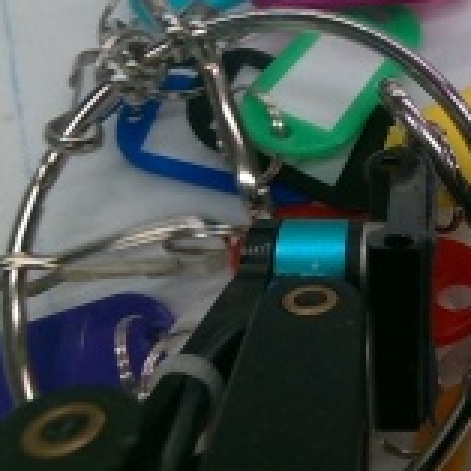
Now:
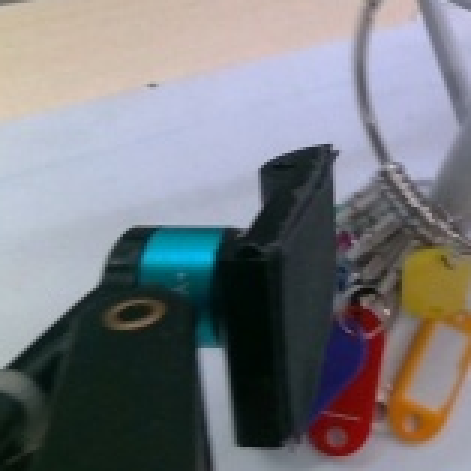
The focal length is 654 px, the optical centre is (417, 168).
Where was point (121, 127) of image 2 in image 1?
out of view
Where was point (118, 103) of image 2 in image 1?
out of view
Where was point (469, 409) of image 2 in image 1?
out of view
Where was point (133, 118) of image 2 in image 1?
out of view
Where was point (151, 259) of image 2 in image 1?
on the gripper
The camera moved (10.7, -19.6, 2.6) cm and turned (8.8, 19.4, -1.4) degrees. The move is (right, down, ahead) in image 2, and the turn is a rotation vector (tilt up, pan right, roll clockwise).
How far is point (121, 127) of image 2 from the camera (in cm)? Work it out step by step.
Same point in image 1: out of view, so can't triangulate
Depth by eye ~ 25.9 cm
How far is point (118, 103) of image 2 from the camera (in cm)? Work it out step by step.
Same point in image 1: out of view, so can't triangulate
Depth by eye ~ 26.5 cm
